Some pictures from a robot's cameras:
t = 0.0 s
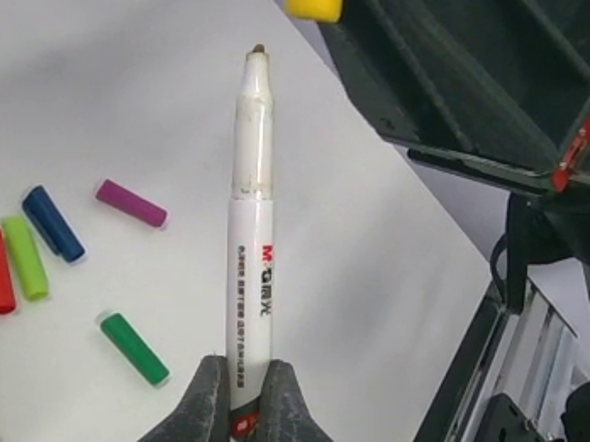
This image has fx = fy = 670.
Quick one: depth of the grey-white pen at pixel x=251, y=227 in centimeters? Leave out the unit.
13.8
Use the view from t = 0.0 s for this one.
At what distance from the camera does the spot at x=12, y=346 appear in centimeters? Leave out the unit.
29.4
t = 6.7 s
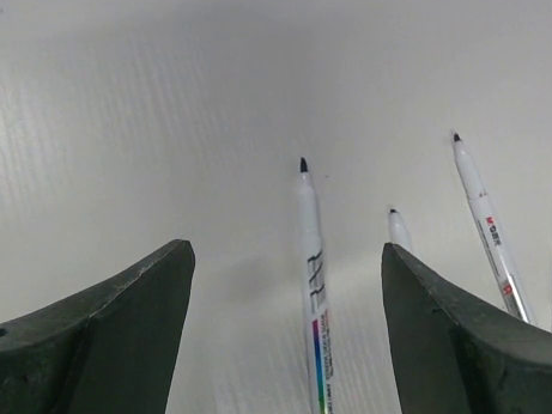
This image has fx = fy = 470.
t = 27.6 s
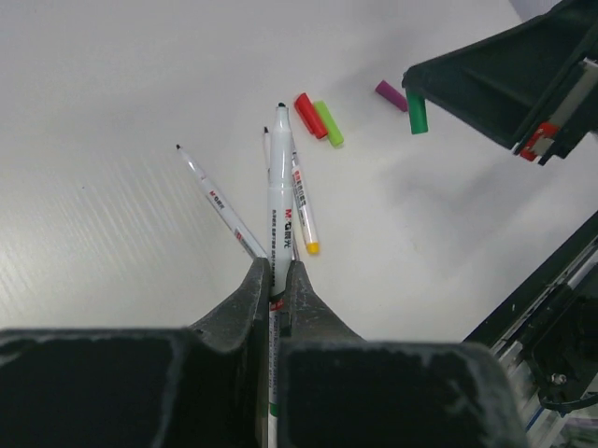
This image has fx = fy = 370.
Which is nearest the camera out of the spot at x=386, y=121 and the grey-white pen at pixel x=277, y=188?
grey-white pen at pixel x=277, y=188
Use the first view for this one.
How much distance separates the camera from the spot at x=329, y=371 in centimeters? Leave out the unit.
42.5
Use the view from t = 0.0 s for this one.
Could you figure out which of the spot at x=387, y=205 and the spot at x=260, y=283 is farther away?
spot at x=387, y=205
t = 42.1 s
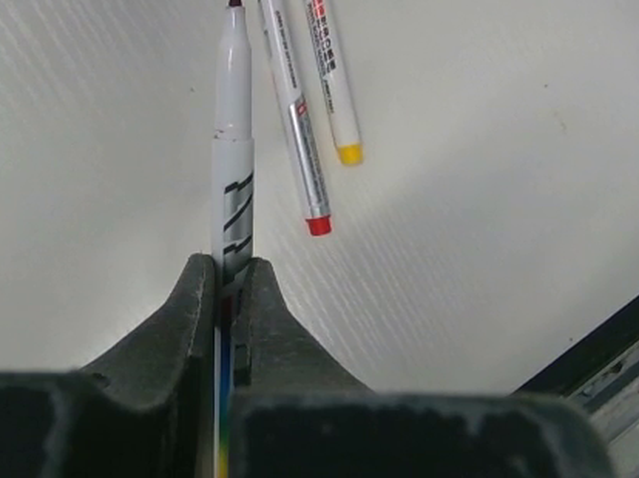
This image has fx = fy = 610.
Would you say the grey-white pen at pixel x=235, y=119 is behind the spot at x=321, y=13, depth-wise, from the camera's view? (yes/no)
no
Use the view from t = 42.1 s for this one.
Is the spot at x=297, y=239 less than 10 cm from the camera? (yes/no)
no
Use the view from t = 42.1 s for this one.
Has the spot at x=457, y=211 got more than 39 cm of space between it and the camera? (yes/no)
no
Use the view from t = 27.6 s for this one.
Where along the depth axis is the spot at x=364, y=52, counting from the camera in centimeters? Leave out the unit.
37.9
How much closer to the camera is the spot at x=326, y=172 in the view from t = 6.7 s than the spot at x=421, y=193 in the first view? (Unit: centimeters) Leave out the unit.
43.1
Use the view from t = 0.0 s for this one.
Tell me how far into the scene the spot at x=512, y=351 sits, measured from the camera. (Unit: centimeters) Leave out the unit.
59.5
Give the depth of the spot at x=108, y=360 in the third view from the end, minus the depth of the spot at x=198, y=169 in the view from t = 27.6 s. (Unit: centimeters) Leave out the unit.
-17.7
